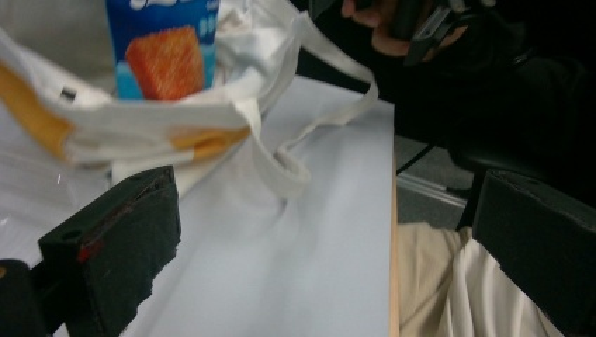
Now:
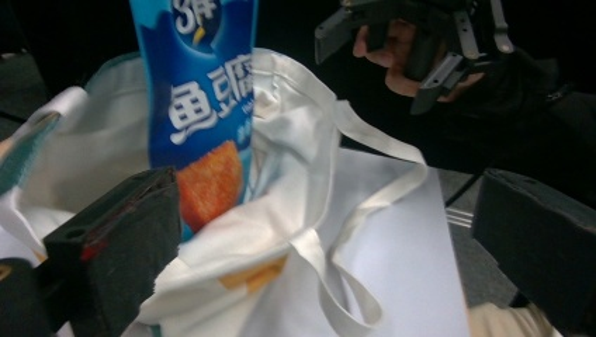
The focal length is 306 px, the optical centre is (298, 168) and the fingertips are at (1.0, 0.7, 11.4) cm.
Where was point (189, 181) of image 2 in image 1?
[148, 54]
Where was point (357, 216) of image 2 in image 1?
[310, 126]
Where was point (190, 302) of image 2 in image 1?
[139, 152]
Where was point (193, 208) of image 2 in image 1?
[151, 82]
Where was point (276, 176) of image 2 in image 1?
[237, 81]
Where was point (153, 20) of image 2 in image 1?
out of view
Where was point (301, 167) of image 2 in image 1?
[261, 78]
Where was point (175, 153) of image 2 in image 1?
[131, 16]
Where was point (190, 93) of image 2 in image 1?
out of view
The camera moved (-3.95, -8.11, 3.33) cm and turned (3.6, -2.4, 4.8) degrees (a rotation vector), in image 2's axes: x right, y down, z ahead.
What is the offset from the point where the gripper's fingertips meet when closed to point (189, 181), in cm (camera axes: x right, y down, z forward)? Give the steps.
Match in image 1: (148, 54)
Lens distortion: small
With the camera's turn undone = (148, 54) rotated by (-3.6, 2.4, -4.8) degrees = (159, 89)
Shift in y = 89 - 181 = -92 px
Pixels from centre = 89 - 168 = -79 px
Depth = (focal length * move down - pixels from centre * move ahead) / shift = (306 * (-8.11) - (-79) * 3.33) / (-92) = (-2481.66 - (-263.07)) / (-92) = -2218.59 / (-92) = 24.1 cm
Right of the camera = (x - centre x) * depth / focal length = (189 - 298) * 24.1 / 306 = -8.6 cm
Down from the camera = (y - centre y) * depth / focal length = (181 - 168) * 24.1 / 306 = 1.0 cm
From the fingertips = (right, down, depth) - fingertips = (-8.6, 1.0, 24.1) - (1.0, 0.7, 11.4) = (-9.6, 0.3, 12.7) cm
Between the fingers? no
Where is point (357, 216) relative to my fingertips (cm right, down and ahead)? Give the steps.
Match in image 1: (310, 126)
Lens distortion: small
With the camera's turn undone = (310, 126) rotated by (-3.6, 2.4, -4.8) degrees = (320, 144)
Shift in y = 144 - 216 = -72 px
Pixels from centre = 144 - 168 = -24 px
Depth = (focal length * move down - pixels from centre * move ahead) / shift = (306 * (-8.11) - (-24) * 3.33) / (-72) = (-2481.66 - (-79.92)) / (-72) = -2401.74 / (-72) = 33.4 cm
Right of the camera = (x - centre x) * depth / focal length = (357 - 298) * 33.4 / 306 = 6.4 cm
Down from the camera = (y - centre y) * depth / focal length = (216 - 168) * 33.4 / 306 = 5.2 cm
From the fingertips = (right, down, depth) - fingertips = (6.4, 5.2, 33.4) - (1.0, 0.7, 11.4) = (5.4, 4.5, 22.0) cm
Between the fingers? no
